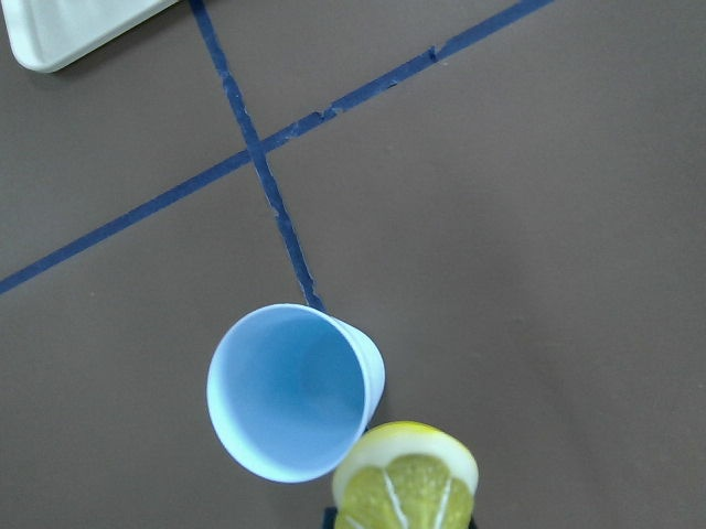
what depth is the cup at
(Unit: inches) 12 inches.
